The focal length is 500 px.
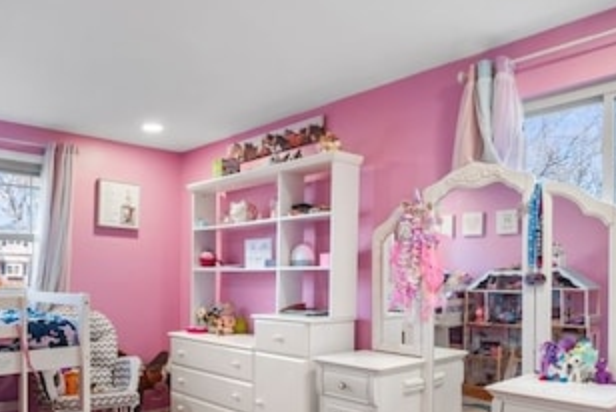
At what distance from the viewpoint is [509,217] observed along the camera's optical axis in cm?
290

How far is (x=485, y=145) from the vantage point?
297cm

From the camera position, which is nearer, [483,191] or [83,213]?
[483,191]

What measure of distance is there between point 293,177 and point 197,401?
1813 millimetres

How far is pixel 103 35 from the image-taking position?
247 centimetres

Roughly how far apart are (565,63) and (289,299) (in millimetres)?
1994

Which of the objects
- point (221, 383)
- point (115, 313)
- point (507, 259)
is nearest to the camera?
point (507, 259)

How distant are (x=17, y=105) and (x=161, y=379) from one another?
2.47m

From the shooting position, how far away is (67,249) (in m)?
3.59

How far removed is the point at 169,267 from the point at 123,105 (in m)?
1.70

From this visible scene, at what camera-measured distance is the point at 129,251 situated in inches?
166

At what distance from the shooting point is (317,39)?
2795 mm

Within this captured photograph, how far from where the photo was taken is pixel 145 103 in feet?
11.3

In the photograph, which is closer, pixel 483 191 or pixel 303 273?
pixel 483 191

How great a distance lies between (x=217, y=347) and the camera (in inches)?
138

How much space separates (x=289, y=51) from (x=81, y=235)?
2274mm

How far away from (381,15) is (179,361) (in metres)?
2.70

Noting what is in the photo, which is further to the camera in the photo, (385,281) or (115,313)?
(115,313)

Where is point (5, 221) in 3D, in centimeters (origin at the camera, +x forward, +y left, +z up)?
(352, 238, -9)

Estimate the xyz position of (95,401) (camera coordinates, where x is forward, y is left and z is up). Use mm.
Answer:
(2961, 1399, -1287)

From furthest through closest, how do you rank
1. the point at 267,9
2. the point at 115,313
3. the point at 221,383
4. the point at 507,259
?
1. the point at 115,313
2. the point at 221,383
3. the point at 507,259
4. the point at 267,9

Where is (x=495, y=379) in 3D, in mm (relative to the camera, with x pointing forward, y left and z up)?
(2757, -890, -890)

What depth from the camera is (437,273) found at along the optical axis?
3058 millimetres
